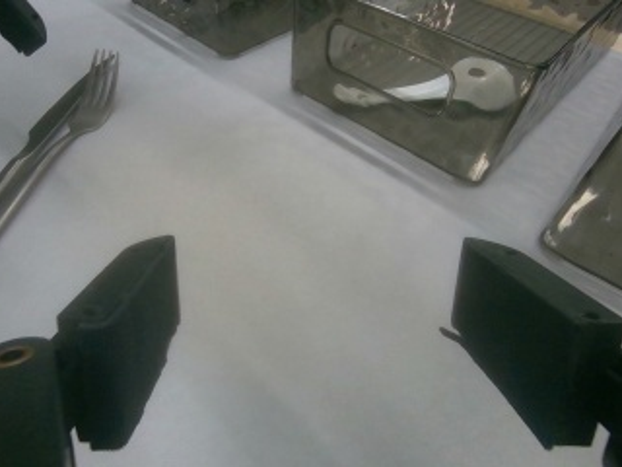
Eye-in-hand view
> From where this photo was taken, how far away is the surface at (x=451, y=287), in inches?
~8.3 inches
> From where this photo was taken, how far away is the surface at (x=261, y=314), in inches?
~7.5 inches
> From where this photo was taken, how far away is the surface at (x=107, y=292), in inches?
~2.8 inches
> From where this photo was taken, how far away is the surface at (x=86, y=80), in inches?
~10.9 inches
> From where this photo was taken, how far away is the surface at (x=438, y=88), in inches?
~9.1 inches
